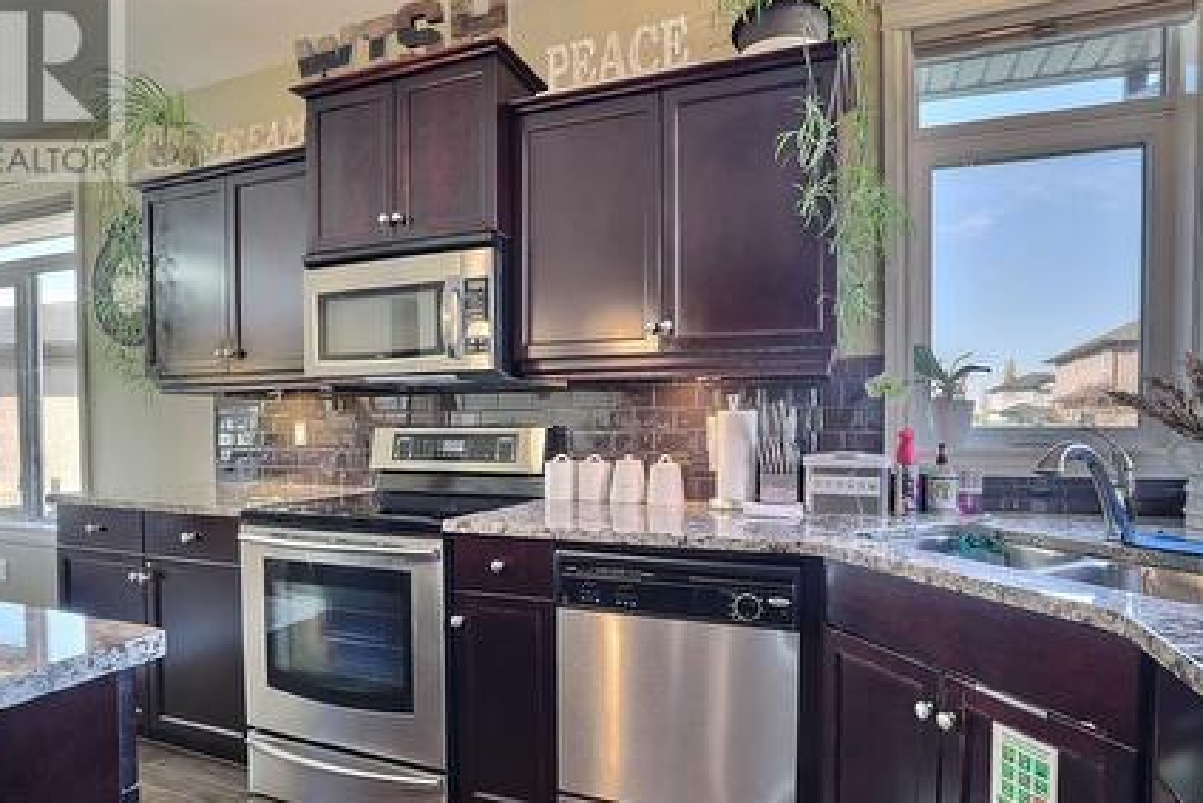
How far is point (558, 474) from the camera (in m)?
2.477
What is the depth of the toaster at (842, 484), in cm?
211.7
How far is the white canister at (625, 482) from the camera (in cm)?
242.2
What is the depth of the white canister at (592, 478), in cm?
245.9
